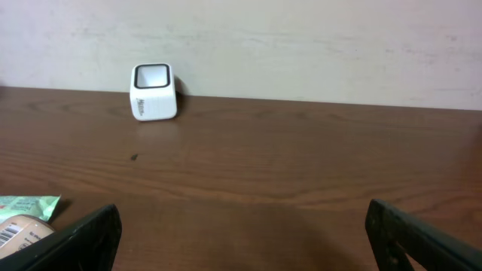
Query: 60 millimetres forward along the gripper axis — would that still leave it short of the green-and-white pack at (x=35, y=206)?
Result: yes
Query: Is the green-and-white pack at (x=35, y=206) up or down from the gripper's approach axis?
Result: down
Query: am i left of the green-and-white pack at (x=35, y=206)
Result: no
